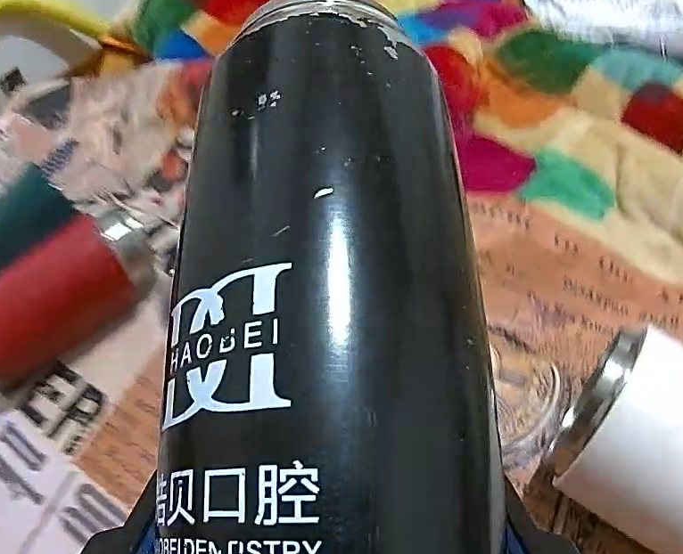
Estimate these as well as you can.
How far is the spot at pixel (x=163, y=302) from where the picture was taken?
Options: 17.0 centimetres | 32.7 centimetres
32.7 centimetres
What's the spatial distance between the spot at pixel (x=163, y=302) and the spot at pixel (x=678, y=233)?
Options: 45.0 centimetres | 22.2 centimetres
45.0 centimetres
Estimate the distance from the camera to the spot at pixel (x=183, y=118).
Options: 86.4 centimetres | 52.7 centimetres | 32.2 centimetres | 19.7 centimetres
52.7 centimetres
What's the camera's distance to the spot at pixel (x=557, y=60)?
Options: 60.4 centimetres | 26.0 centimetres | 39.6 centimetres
60.4 centimetres
